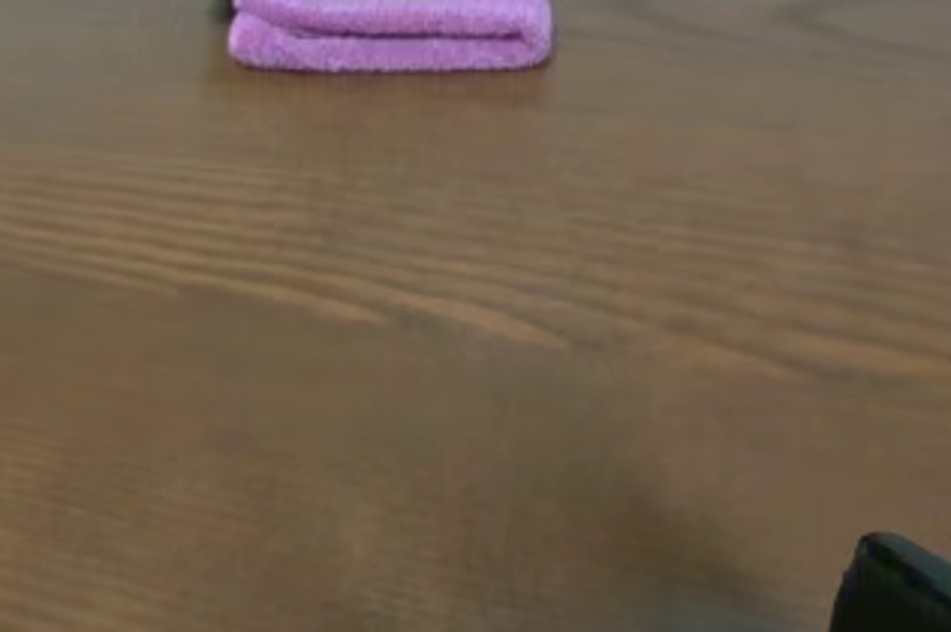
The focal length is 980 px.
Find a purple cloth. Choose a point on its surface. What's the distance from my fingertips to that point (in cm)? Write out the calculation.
Where the fingertips would meet: pixel (366, 576), depth ≈ 9.5 cm
Purple cloth: pixel (473, 28), depth ≈ 44.2 cm
Ahead = object depth - fingertip depth = 44.2 - 9.5 = 34.7 cm
Right of the fingertips ≈ 4.5 cm
Down from the fingertips ≈ -12.5 cm
Straight-line distance = sqrt(ahead^2 + right^2 + down^2) = sqrt(34.7^2 + 4.5^2 + (-12.5)^2) = 37.2 cm
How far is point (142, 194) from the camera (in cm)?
39.8
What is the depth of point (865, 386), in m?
0.299
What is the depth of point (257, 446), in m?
0.296
